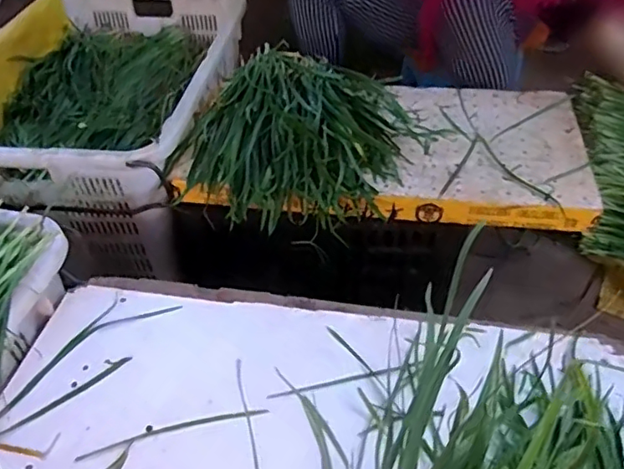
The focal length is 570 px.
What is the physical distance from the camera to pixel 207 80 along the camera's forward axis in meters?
0.99

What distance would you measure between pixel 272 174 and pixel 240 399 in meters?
0.34

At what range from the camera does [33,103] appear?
3.699 ft

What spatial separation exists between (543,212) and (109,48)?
97.4 centimetres

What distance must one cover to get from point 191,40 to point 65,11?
0.27 meters

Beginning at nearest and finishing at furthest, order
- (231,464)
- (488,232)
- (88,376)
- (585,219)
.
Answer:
(231,464) → (88,376) → (585,219) → (488,232)

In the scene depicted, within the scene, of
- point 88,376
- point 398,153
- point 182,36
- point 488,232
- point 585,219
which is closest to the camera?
point 88,376

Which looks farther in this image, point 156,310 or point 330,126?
point 330,126

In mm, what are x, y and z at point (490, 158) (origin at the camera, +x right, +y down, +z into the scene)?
(275, -116, 880)

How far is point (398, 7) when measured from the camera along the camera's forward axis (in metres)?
1.21

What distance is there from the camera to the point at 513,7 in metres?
1.05

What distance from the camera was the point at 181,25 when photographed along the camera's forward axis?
1311 mm

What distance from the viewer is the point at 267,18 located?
2.38 meters

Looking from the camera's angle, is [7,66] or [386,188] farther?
[7,66]

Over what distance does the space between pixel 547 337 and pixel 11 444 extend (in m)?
0.58

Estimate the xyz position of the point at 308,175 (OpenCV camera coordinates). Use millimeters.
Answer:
(-5, -85, 828)

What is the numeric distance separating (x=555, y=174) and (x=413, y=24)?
53.4 centimetres

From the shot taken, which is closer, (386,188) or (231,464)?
(231,464)

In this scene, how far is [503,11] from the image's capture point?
1.06 metres

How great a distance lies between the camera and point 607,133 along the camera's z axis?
44.92 inches

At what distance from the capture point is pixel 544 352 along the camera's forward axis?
63.7 cm

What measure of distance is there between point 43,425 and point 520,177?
694 millimetres

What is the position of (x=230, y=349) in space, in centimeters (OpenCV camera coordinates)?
(-9.3, 13.1, 65.0)
